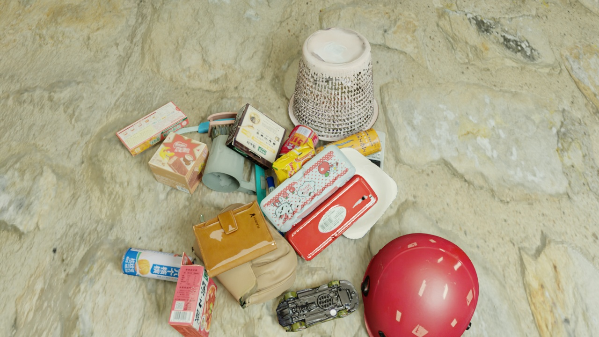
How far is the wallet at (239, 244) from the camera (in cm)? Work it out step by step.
Edges: (200, 256), (268, 226)
Actual size ≈ 13.6 cm
Size in the image = sqrt((268 - 200)^2 + (256 - 226)^2) = 74 px
Focal length ≈ 430 px
Distance from the camera = focal length * actual size / size in the image = 430 * 13.6 / 74 = 79.0 cm
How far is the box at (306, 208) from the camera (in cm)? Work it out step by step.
Edges: (279, 230), (354, 168)
Actual size ≈ 19.7 cm
Size in the image = sqrt((354 - 279)^2 + (230 - 168)^2) = 97 px
Distance from the camera = focal length * actual size / size in the image = 430 * 19.7 / 97 = 87.3 cm
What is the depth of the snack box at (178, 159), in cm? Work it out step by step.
Edges: (150, 158), (201, 177)
Actual size ≈ 12.1 cm
Size in the image = sqrt((201 - 150)^2 + (177 - 158)^2) = 54 px
Distance from the camera = focal length * actual size / size in the image = 430 * 12.1 / 54 = 96.4 cm
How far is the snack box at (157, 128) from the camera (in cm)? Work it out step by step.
Edges: (123, 145), (182, 111)
Actual size ≈ 16.2 cm
Size in the image = sqrt((182 - 123)^2 + (145 - 111)^2) = 68 px
Distance from the camera = focal length * actual size / size in the image = 430 * 16.2 / 68 = 102.4 cm
